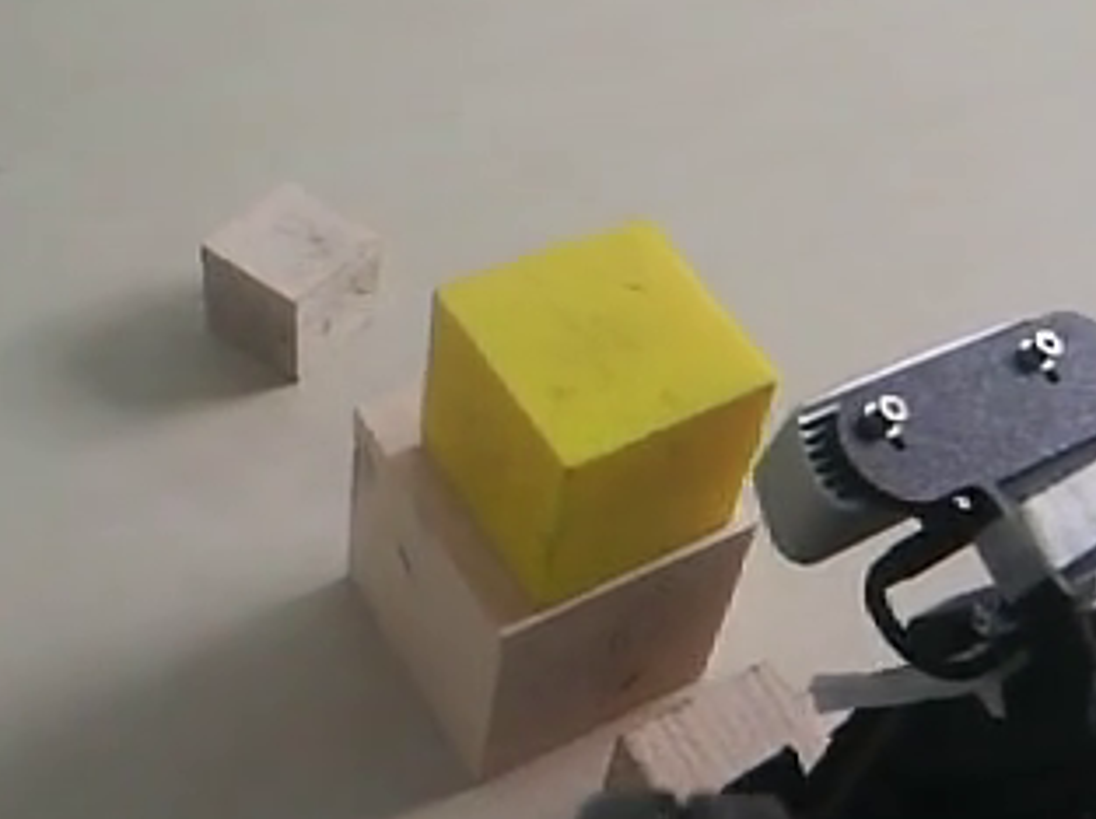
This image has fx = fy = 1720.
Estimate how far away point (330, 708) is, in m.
0.487
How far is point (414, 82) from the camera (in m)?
0.662
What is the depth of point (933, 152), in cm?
68.4
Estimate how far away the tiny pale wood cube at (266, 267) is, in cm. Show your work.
Real size ≈ 5.4 cm
Edges: (215, 236), (358, 323)
Apparent size = √((358 - 215)² + (323 - 236)²) = 167 px
Depth = focal length · real size / apparent size = 1720 · 5.4 / 167 = 55.6 cm
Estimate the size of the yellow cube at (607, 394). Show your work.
Real size ≈ 8.4 cm
Edges: (445, 471), (739, 333)
Apparent size = √((739 - 445)² + (471 - 333)²) = 325 px
